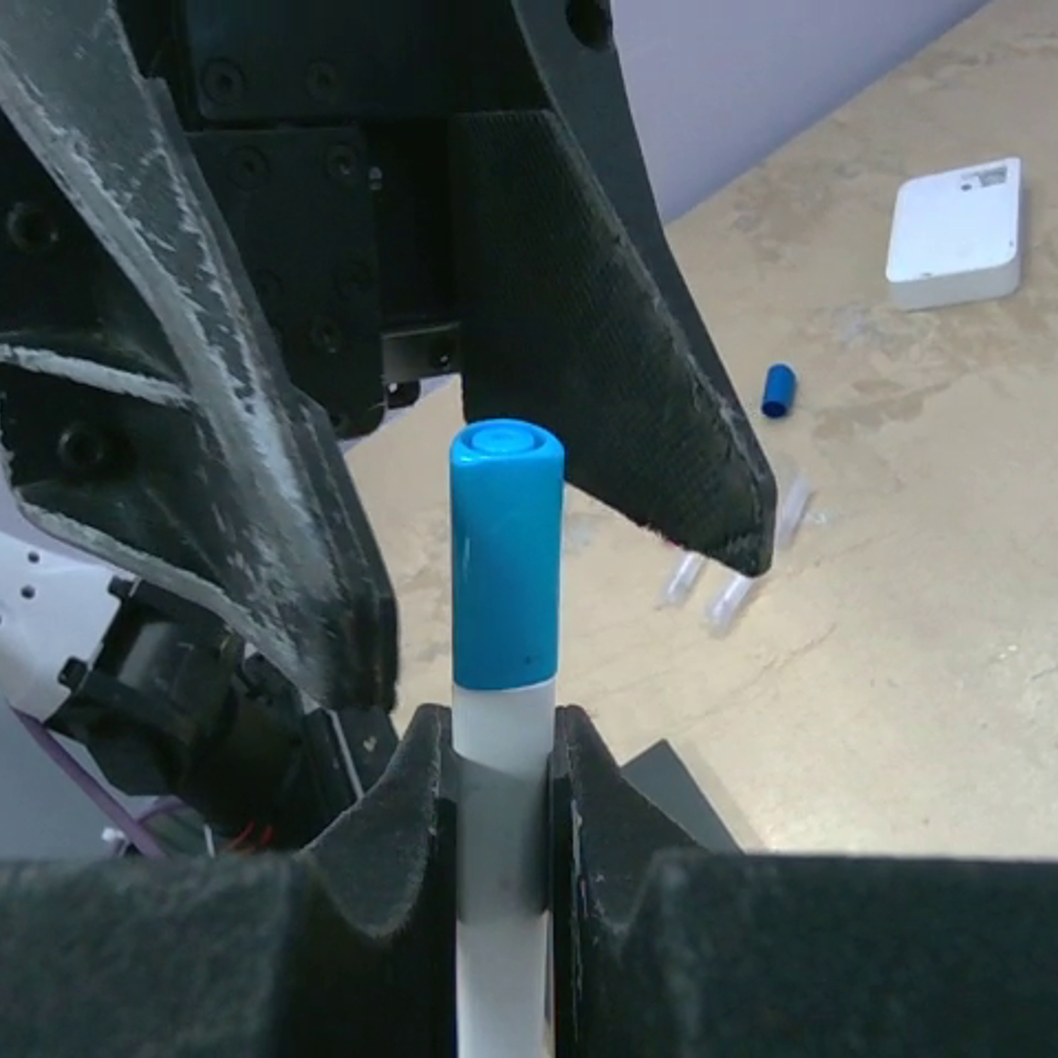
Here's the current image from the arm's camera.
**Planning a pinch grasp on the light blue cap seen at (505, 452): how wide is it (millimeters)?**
12

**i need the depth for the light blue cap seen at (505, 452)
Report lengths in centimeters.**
10.0

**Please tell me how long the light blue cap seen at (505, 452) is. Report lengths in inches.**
1.2

